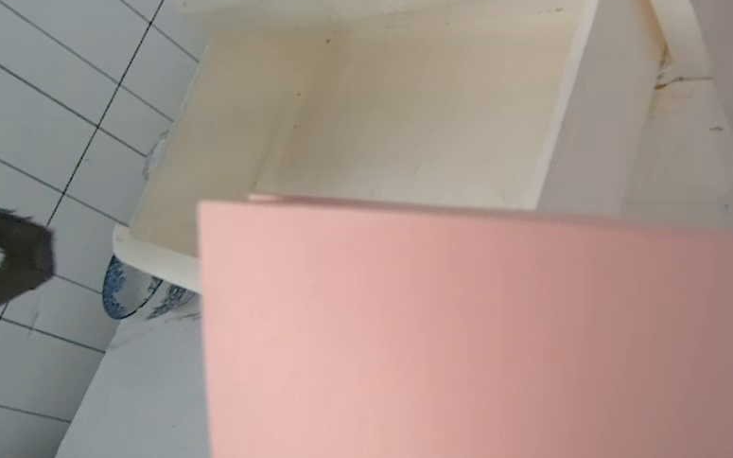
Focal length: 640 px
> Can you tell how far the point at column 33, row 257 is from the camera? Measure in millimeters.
220
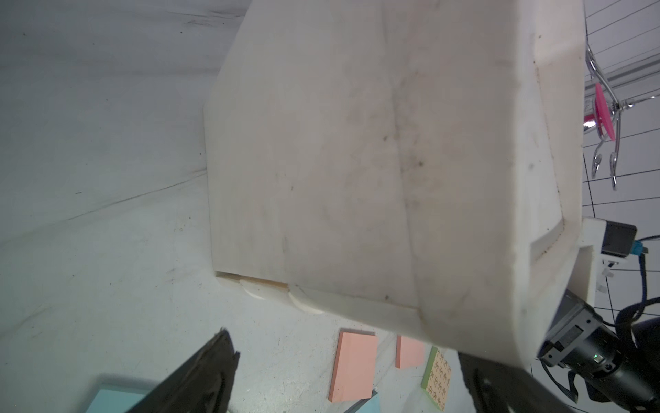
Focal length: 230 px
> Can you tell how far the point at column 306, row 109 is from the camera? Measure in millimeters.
95
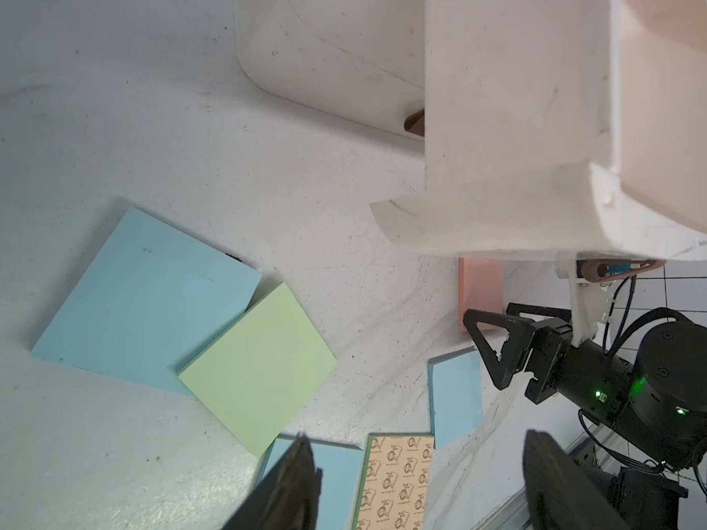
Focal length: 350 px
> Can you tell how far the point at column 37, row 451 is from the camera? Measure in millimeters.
191
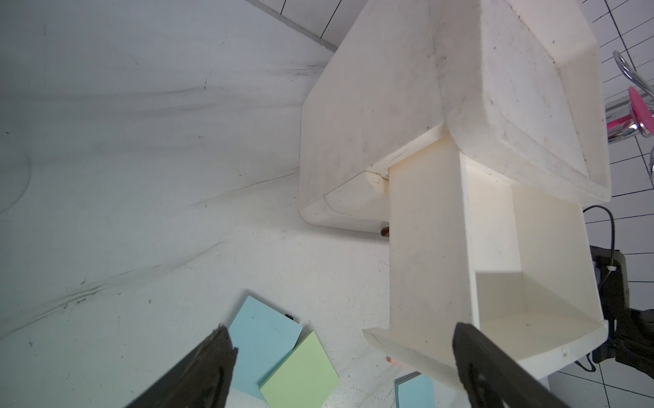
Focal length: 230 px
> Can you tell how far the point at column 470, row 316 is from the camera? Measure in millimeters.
121
